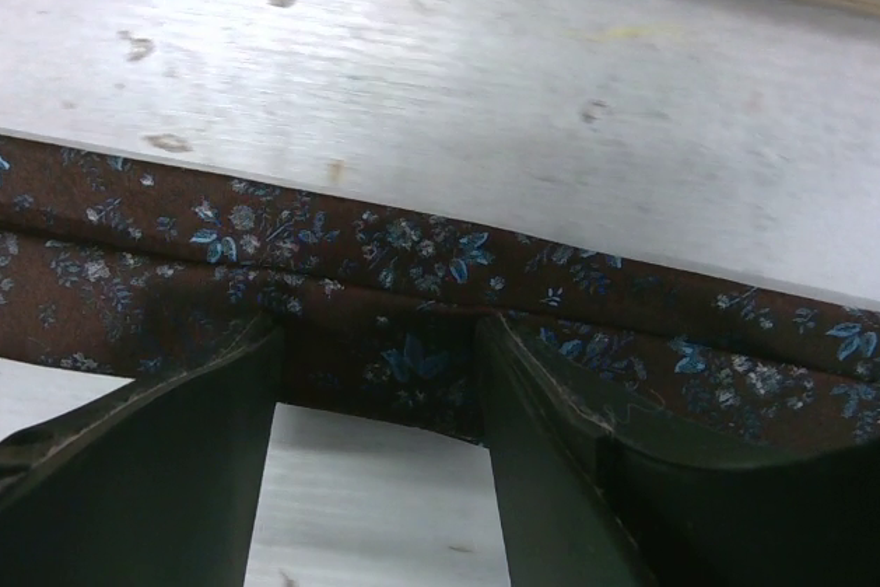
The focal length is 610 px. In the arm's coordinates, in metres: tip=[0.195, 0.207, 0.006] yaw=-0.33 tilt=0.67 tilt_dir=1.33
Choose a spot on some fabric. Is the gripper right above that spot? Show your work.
Fabric: pixel (4, 244)
Where the gripper would land: (377, 323)
Gap right in the image ≈ -0.094 m
Gap up in the image ≈ 0.019 m
Image right, in the arm's axes = (cos(yaw), sin(yaw)) = (cos(-0.33), sin(-0.33)) = (0.946, -0.324)
Image up, in the arm's axes = (-sin(yaw), cos(yaw)) = (0.324, 0.946)
Move = gap right × image right + gap up × image up = -0.094 × (0.946, -0.324) + 0.019 × (0.324, 0.946) = (-0.083, 0.048) m
Goal = tip + move = (0.195, 0.207) + (-0.083, 0.048) = (0.112, 0.255) m
Length of the move = √((-0.083)² + 0.048²) = 0.096 m
Lined up (within 0.02 m)? 0.096 ≥ 0.02, so no
